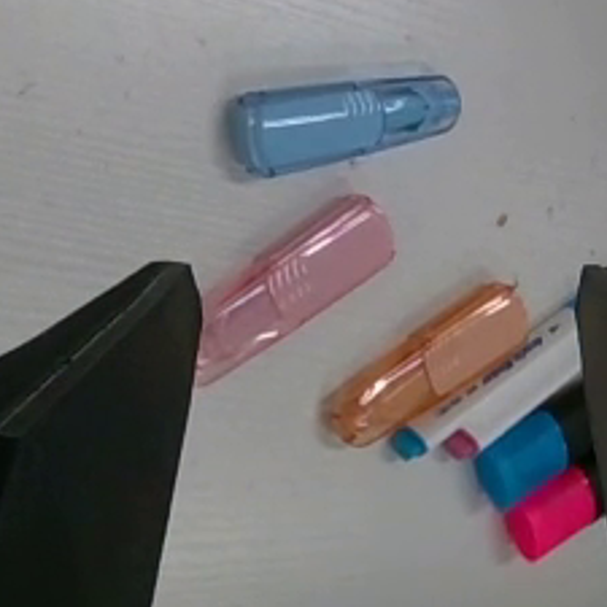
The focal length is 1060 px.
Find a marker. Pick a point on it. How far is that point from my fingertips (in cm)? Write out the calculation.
Where the fingertips would meet: at (384, 286), depth ≈ 14.9 cm
Marker: at (476, 333), depth ≈ 38.0 cm
Forward = object depth − fingertip depth = 38.0 − 14.9 = 23.1 cm
Right of the fingertips ≈ 2.4 cm
Down from the fingertips ≈ 4.2 cm
Distance = √(forward² + right² + down²) = √(23.1² + 2.4² + 4.2²) = 23.6 cm
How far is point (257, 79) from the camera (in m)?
0.333
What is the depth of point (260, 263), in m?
0.333
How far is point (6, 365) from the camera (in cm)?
10.4
